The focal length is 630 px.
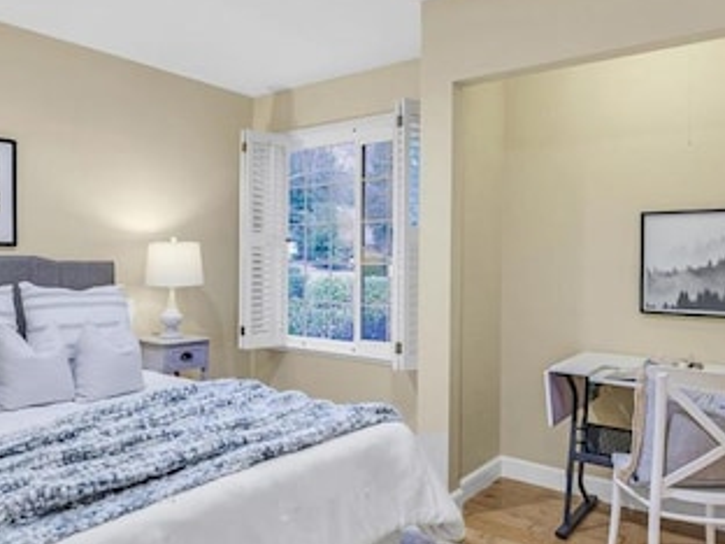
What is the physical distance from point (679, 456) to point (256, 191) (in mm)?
3153

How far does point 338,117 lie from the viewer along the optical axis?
4.60 m

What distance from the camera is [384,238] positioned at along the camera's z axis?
4416mm

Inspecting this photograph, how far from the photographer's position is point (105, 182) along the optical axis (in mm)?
3924

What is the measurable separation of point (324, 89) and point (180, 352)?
7.14 feet

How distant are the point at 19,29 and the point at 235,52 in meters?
1.28

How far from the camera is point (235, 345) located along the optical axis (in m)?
4.84

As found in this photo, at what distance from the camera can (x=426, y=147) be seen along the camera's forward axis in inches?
132

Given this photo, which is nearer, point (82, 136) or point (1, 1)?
point (1, 1)

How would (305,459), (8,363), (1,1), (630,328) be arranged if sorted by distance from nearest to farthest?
(305,459) → (8,363) → (1,1) → (630,328)

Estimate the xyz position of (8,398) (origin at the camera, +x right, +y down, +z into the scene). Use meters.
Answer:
(-1.54, 0.55, 2.55)

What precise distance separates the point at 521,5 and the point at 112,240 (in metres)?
2.73

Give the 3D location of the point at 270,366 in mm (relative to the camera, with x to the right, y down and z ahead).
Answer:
(-757, 745, 4960)

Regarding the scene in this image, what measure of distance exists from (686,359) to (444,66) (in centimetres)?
196

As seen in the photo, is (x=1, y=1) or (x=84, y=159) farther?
(x=84, y=159)

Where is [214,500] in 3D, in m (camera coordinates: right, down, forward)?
(-0.43, 0.65, 1.76)

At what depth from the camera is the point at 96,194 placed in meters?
3.87

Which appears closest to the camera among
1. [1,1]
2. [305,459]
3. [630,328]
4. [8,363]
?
[305,459]

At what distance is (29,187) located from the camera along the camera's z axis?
3502 mm

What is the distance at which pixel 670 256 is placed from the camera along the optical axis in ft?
11.7

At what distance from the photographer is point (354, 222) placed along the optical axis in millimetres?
4522

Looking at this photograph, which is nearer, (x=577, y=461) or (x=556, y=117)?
(x=577, y=461)

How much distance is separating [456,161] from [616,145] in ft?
3.32
